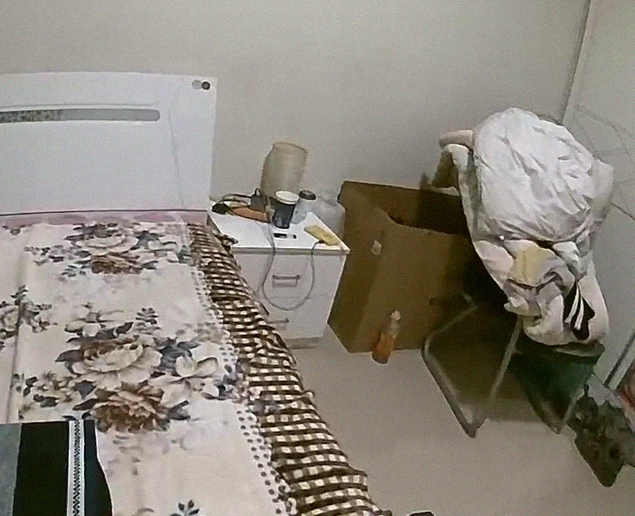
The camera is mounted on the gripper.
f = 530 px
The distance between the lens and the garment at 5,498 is 1.7 ft.
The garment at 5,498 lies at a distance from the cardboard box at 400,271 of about 5.5 ft.
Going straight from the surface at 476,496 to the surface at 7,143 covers 6.4 ft.
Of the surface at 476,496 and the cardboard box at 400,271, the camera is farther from the cardboard box at 400,271.
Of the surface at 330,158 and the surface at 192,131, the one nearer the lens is the surface at 192,131.
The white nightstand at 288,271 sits 6.0 ft from the camera.
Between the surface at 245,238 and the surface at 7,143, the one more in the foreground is the surface at 7,143.
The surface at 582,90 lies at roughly 8.1 ft from the camera.
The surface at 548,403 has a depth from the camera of 7.2 ft.
